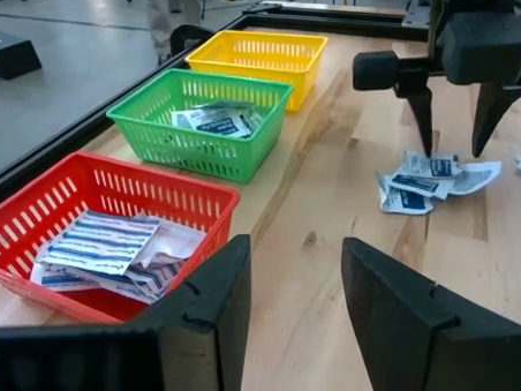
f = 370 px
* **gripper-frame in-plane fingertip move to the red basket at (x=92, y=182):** 152 mm to the left / 45 mm down.
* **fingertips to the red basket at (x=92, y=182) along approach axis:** 190 mm.
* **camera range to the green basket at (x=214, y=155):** 331 mm.
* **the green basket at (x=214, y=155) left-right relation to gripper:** Left.
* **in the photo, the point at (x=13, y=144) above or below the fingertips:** Above.
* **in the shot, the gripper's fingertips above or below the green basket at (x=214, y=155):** Below.
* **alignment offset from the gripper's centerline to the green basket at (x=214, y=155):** 56 mm to the left / 31 mm down.
